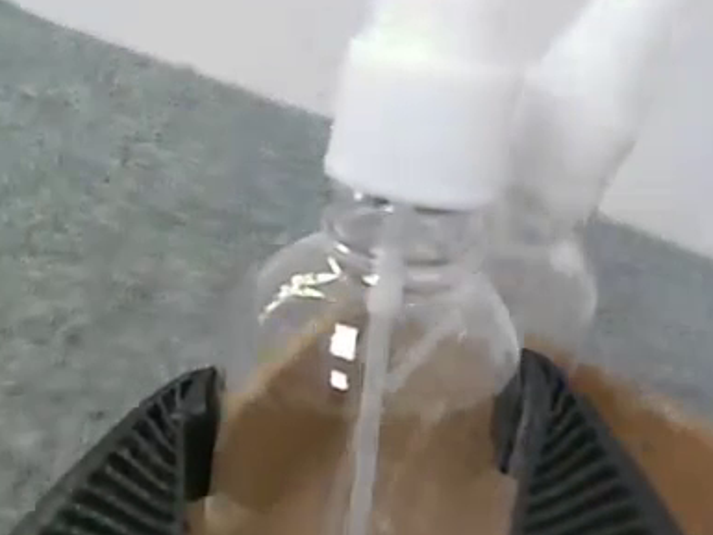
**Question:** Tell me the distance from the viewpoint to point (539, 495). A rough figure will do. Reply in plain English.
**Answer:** From the viewpoint of this photo, point (539, 495) is 10 centimeters away.

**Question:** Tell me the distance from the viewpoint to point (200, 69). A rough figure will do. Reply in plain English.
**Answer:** From the viewpoint of this photo, point (200, 69) is 37 centimeters away.

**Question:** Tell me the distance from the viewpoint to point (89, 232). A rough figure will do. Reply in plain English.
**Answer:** From the viewpoint of this photo, point (89, 232) is 28 centimeters away.

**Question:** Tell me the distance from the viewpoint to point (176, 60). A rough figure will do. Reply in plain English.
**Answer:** From the viewpoint of this photo, point (176, 60) is 37 centimeters away.

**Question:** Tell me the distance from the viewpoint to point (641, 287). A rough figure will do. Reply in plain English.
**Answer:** From the viewpoint of this photo, point (641, 287) is 32 centimeters away.

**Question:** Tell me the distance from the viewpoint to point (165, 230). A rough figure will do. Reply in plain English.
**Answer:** From the viewpoint of this photo, point (165, 230) is 29 centimeters away.

